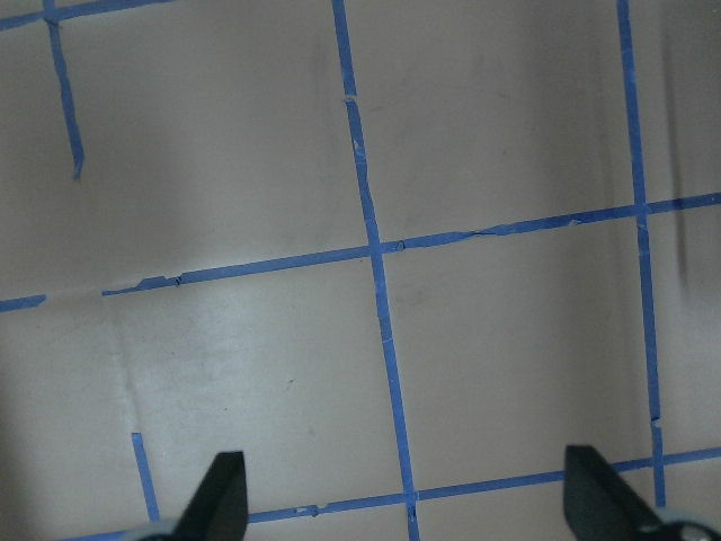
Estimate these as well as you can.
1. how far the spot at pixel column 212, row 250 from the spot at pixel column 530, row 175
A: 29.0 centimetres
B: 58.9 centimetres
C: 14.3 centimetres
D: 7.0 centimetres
A
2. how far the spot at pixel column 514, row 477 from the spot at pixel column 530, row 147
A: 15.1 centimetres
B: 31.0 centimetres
B
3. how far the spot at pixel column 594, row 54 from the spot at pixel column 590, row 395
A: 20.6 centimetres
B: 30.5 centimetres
B
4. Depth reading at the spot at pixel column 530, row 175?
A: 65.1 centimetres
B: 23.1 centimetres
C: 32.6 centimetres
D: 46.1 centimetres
D
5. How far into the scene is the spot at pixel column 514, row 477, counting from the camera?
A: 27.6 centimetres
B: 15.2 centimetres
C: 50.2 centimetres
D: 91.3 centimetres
C
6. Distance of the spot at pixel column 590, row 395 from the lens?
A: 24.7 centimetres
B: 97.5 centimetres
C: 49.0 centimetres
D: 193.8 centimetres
C
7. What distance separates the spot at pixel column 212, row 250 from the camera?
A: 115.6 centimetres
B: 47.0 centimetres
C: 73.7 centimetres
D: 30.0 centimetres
B
